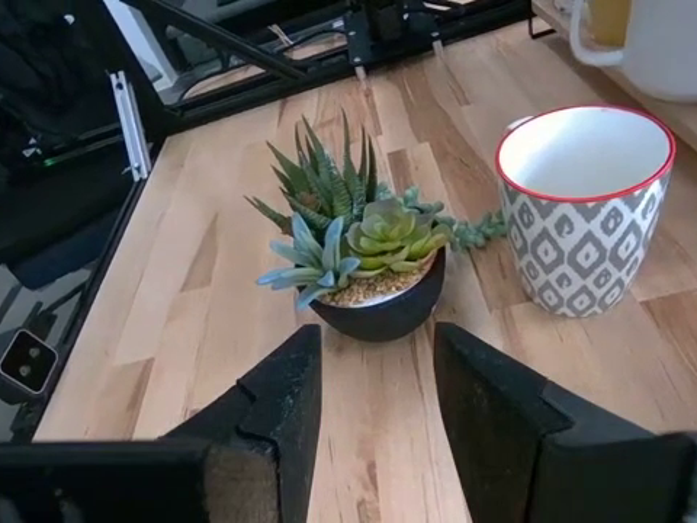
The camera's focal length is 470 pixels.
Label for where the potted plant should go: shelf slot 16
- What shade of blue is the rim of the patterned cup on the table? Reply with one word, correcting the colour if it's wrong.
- Red
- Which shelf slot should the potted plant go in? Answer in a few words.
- Shelf slot 16
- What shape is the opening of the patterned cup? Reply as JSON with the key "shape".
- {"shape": "round"}
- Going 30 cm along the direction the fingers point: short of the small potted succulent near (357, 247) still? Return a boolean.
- False
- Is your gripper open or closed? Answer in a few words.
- It is open.
